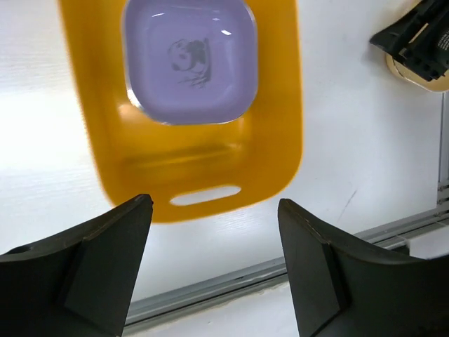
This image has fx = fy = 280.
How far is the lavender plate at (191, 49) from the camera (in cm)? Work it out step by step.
True size ≈ 14.5 cm
Edge pixels: (126, 62), (257, 62)
Apparent size = 257 - 126 = 131 px
Distance from the camera = focal length × true size / apparent size = 280 × 14.5 / 131 = 31.0 cm
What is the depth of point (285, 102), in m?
0.310
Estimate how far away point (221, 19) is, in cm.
31.8
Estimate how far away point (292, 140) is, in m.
0.306
